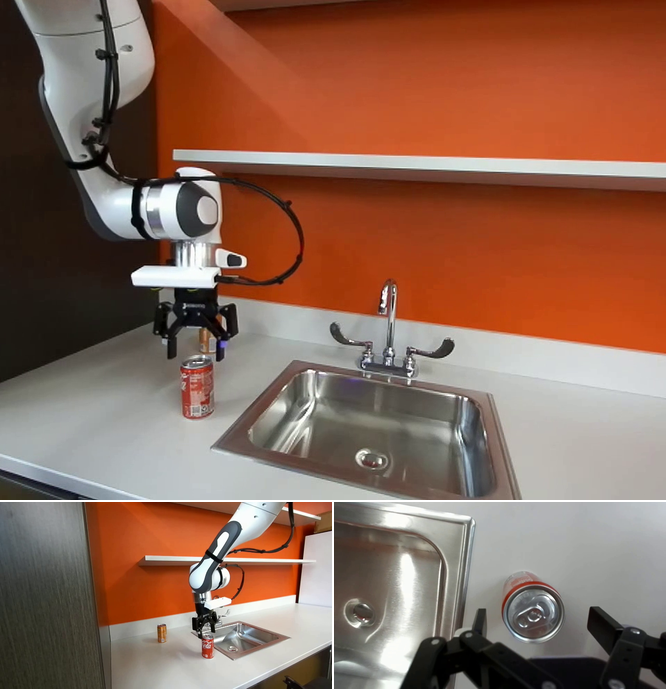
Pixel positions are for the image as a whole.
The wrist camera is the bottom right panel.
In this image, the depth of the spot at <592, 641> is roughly 27 centimeters.
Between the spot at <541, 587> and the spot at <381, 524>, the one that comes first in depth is the spot at <541, 587>.
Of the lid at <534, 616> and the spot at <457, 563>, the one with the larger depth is the spot at <457, 563>.
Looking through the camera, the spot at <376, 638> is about 28 centimeters away.
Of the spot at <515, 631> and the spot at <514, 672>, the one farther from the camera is the spot at <515, 631>.
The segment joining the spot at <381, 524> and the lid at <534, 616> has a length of 22 centimeters.
